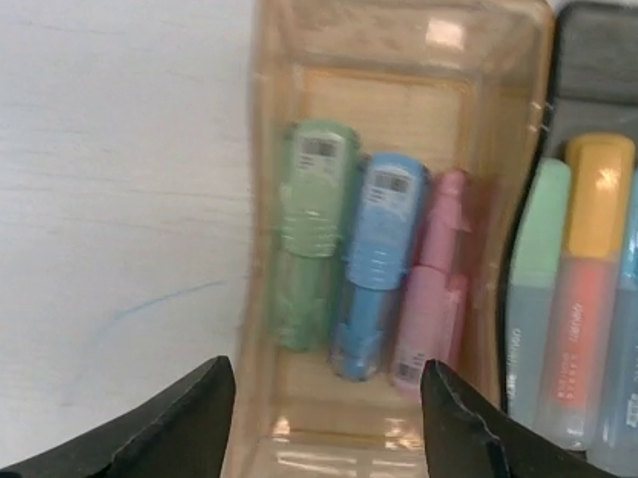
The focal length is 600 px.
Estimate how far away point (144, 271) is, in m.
0.233
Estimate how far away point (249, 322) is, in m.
0.236
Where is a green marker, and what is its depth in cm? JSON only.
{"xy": [322, 152], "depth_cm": 21.5}
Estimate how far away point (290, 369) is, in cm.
23.6
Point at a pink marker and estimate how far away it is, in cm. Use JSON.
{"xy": [431, 325], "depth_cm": 21.5}
